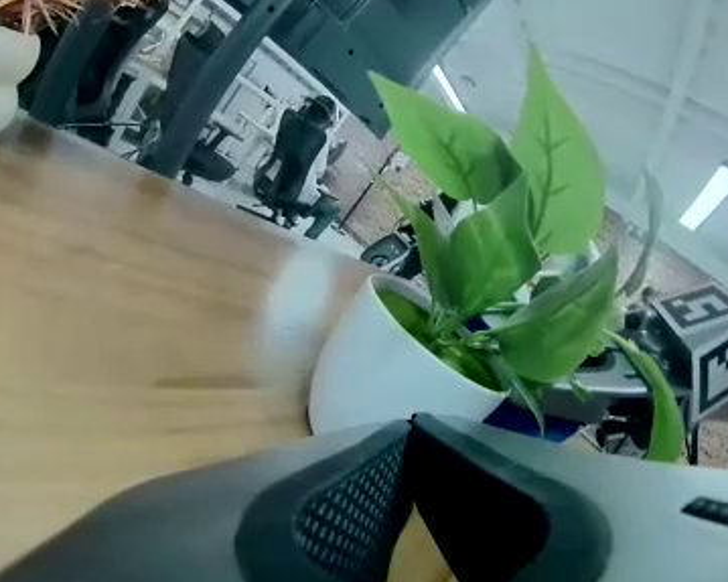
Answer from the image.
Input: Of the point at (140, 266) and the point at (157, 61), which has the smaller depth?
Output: The point at (140, 266).
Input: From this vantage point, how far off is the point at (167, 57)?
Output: Around 64.3 in.
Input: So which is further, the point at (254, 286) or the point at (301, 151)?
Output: The point at (301, 151).
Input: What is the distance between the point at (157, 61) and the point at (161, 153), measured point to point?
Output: Around 78.5 in.
